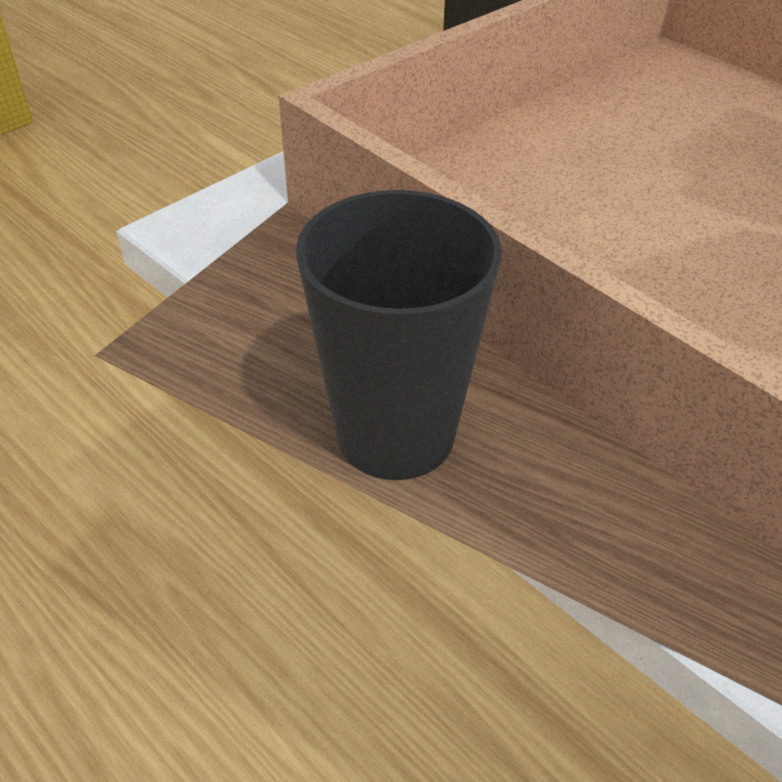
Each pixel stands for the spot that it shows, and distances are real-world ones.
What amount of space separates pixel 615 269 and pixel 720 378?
17.1 cm

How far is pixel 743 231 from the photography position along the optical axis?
554 millimetres

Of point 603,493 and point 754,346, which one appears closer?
point 603,493

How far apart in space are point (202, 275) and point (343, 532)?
2.363 ft

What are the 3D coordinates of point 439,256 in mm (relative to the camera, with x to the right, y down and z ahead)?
(22, -60, 396)

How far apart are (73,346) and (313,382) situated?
1.096 meters

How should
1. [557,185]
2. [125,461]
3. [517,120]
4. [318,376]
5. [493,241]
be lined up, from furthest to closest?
1. [125,461]
2. [517,120]
3. [557,185]
4. [318,376]
5. [493,241]

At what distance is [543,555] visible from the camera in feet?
1.274

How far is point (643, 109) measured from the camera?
66.2cm

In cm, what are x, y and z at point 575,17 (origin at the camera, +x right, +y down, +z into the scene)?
(13.6, -27.5, 65.3)

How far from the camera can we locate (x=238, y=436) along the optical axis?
4.308ft

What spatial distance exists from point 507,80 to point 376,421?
361 millimetres

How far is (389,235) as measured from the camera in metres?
0.396

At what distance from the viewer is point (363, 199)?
1.251 feet

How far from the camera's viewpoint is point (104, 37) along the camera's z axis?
7.394ft

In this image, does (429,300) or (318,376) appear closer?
(429,300)

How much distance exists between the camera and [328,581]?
1.141m
